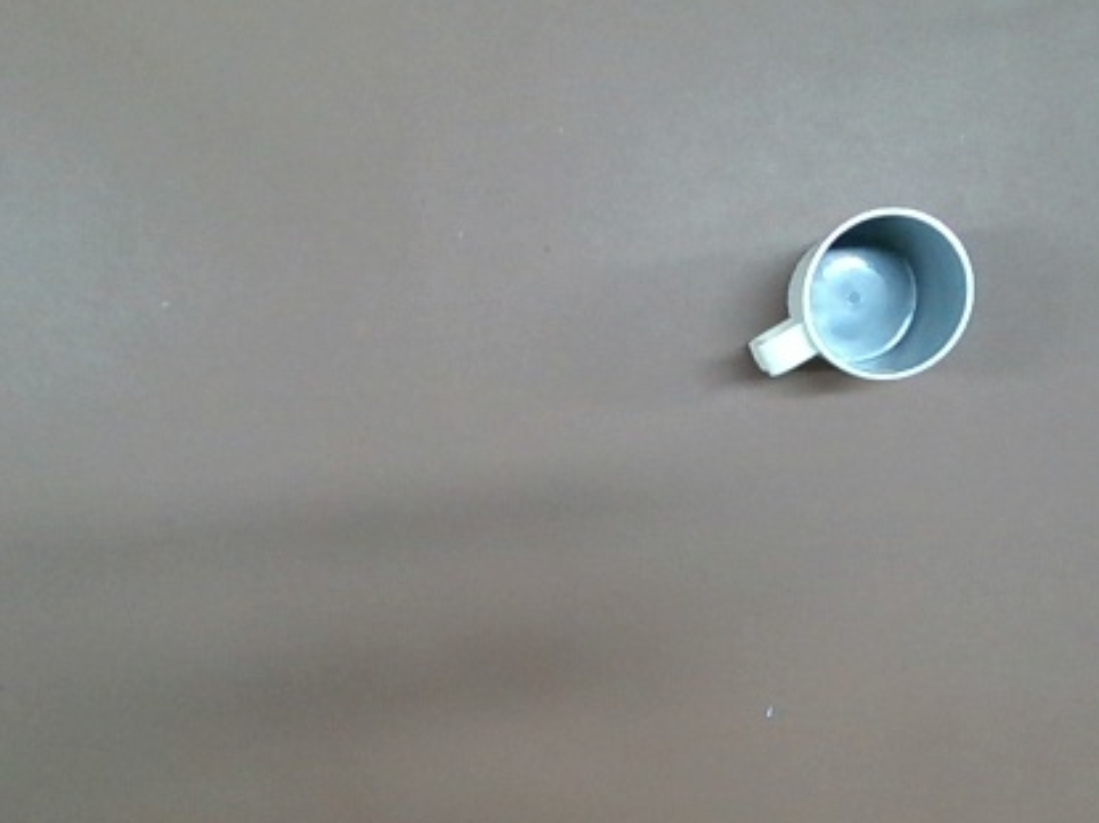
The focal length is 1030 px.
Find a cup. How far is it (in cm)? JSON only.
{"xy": [882, 293], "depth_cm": 58.9}
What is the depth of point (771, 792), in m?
0.666
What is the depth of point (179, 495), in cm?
64.0
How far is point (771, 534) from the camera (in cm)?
63.0
